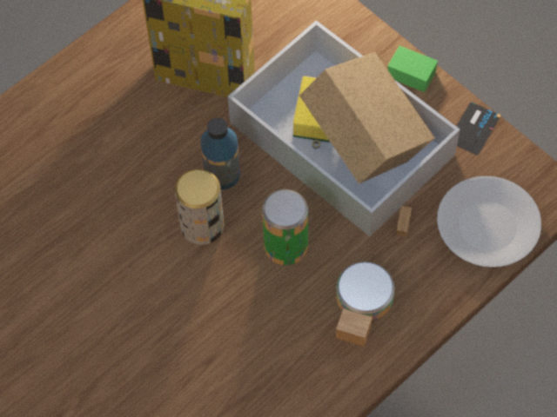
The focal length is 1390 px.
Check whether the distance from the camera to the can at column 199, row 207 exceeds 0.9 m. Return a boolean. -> True
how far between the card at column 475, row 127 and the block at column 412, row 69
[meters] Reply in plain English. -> Around 0.14 m.
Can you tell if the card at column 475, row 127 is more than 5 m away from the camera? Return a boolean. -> False
